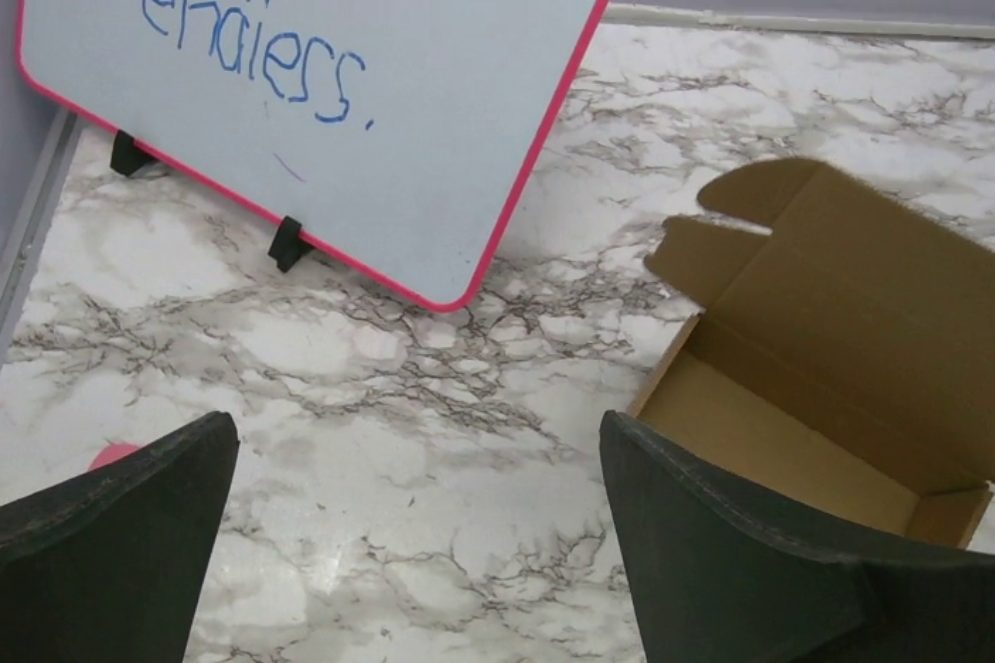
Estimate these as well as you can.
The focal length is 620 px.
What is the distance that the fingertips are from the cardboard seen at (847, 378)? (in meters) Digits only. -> 0.295
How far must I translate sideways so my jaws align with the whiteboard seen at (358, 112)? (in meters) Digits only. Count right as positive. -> -0.045
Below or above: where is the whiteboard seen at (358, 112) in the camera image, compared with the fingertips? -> above
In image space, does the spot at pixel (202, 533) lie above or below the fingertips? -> below
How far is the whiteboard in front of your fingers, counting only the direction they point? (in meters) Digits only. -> 0.279
